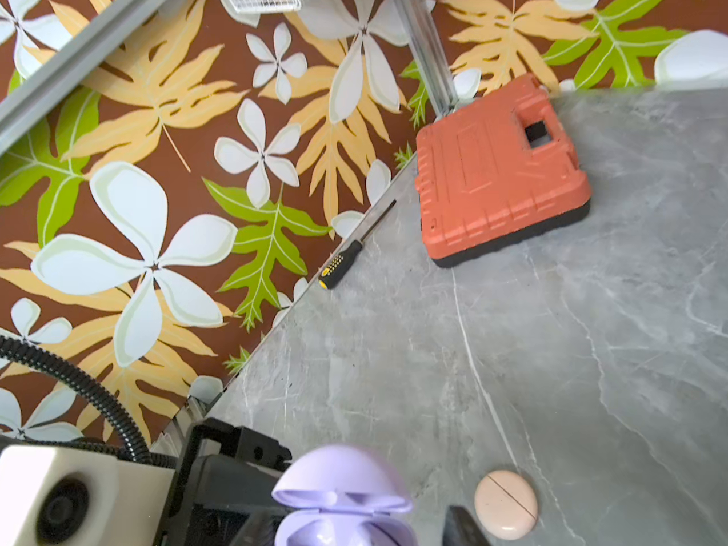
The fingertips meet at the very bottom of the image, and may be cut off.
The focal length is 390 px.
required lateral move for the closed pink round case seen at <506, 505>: Right.
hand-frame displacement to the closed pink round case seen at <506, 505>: 126 mm to the right; 185 mm down; 155 mm forward.
